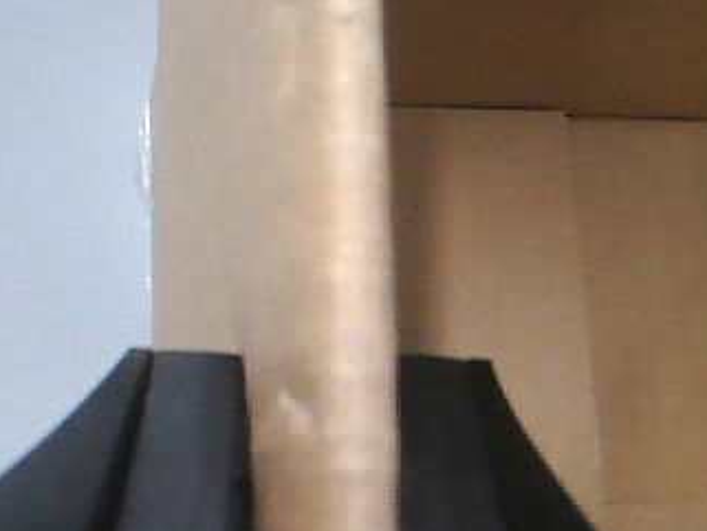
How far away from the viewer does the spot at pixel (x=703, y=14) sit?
30.9 cm
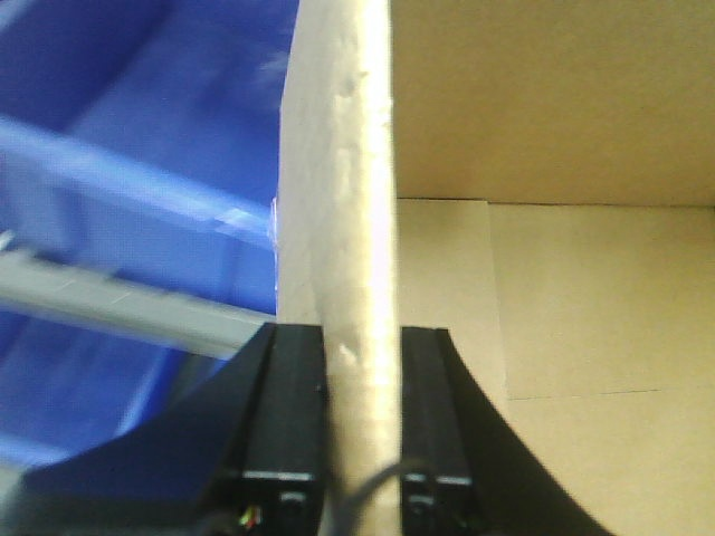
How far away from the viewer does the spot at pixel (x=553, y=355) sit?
33.1 cm
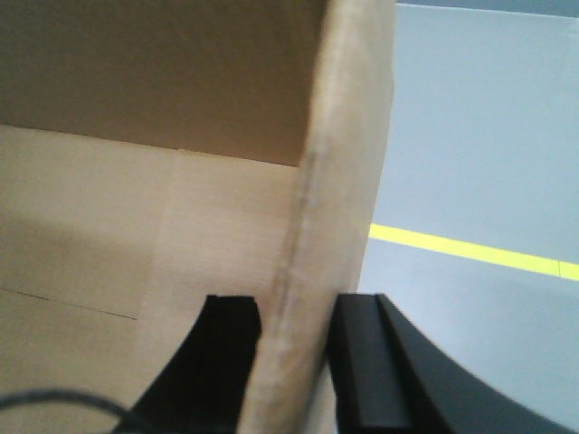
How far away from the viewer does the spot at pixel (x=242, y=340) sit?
9.5 cm
